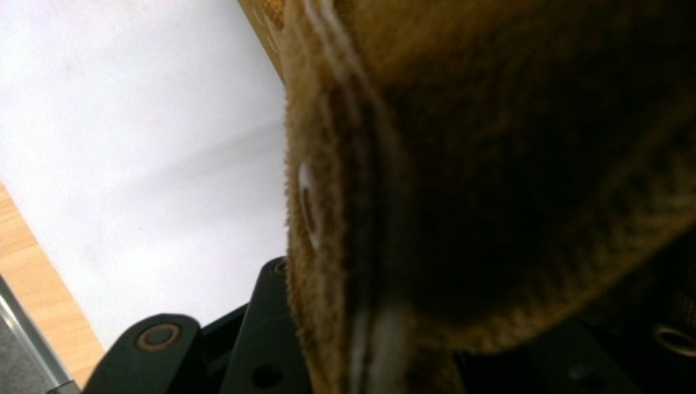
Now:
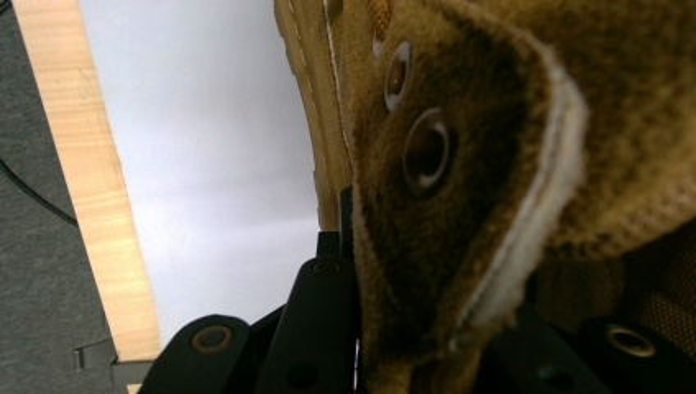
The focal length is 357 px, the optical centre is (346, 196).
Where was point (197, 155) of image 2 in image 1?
[75, 93]
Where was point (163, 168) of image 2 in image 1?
[32, 126]
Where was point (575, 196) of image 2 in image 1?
moved
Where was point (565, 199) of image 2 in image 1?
moved
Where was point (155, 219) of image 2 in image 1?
[49, 208]
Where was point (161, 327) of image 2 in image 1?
hidden
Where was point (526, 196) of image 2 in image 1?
moved
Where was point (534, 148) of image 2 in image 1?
moved
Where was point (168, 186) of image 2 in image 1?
[50, 153]
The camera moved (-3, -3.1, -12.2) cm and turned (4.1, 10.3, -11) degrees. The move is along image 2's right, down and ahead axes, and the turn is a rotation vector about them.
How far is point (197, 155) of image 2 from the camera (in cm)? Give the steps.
In image 1: (75, 93)
Lens distortion: small
Without the rotation = (75, 93) rotated by (-4.1, -10.3, 11) degrees = (-6, 42)
Disparity in x = -6 - 197 = -203 px
Pixels from centre = -6 - 346 = -352 px
Depth = (focal length × move right - pixels from centre × move ahead) / disparity = (357 × (-3) - (-352) × (-12.2)) / (-203) = (-1071 - 4294.4) / (-203) = -5365.4 / (-203) = 26.4 cm
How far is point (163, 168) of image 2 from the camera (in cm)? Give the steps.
In image 1: (32, 126)
Lens distortion: small
Without the rotation = (32, 126) rotated by (-4.1, -10.3, 11) degrees = (-74, 65)
Disparity in x = -74 - 163 = -237 px
Pixels from centre = -74 - 346 = -420 px
Depth = (focal length × move right - pixels from centre × move ahead) / disparity = (357 × (-3) - (-420) × (-12.2)) / (-237) = (-1071 - 5124) / (-237) = -6195 / (-237) = 26.1 cm
